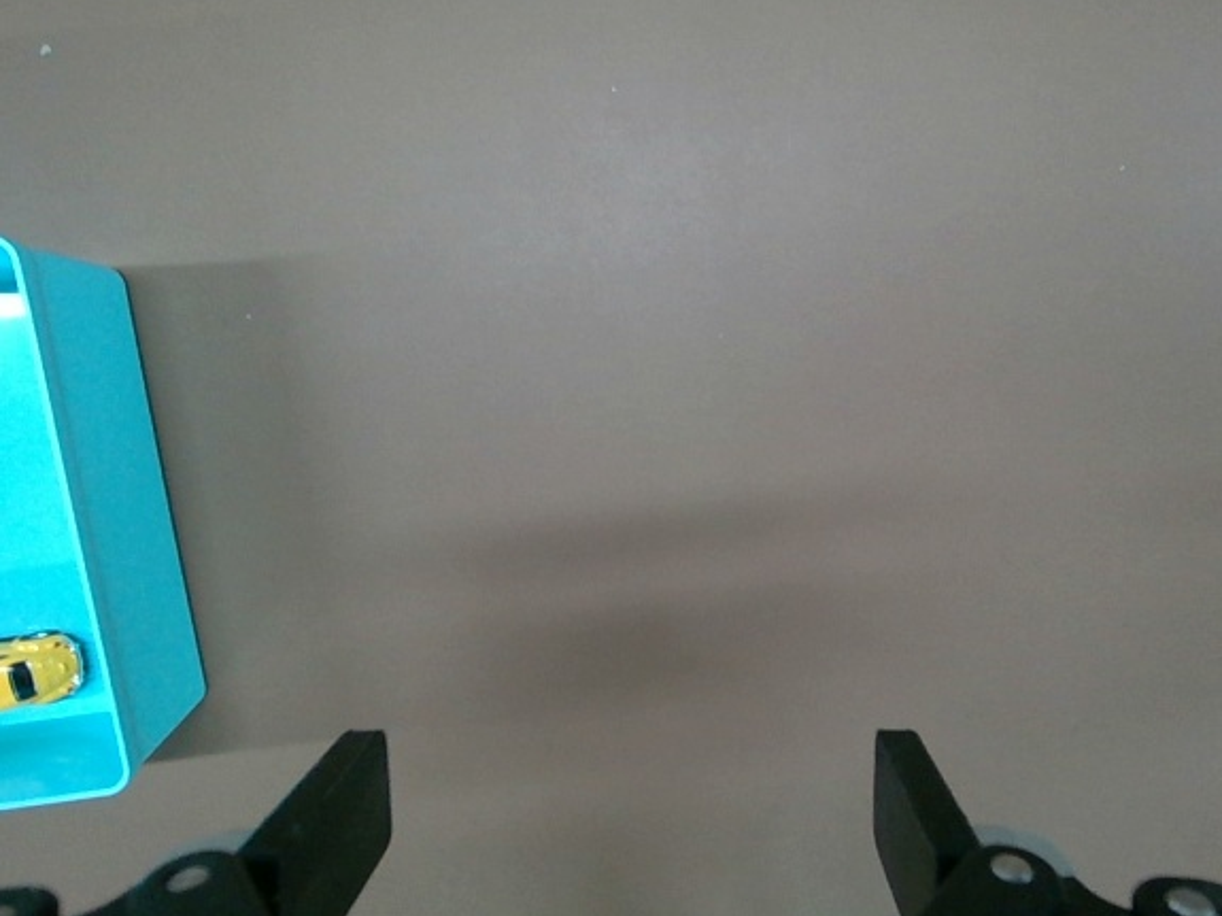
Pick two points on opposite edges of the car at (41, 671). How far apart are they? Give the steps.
True size ≈ 4.5 cm
Edge pixels: (41, 634), (41, 704)
Size in pixels = 704 - 634 = 70 px
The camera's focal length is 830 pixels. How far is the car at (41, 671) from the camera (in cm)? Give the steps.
Distance = focal length * true size / size in pixels = 830 * 4.5 / 70 = 53.4 cm
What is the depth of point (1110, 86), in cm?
54.1
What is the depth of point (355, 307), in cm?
54.3
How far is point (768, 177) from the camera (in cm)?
54.1
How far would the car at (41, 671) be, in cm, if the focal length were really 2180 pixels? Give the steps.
Distance = focal length * true size / size in pixels = 2180 * 4.5 / 70 = 140.1 cm
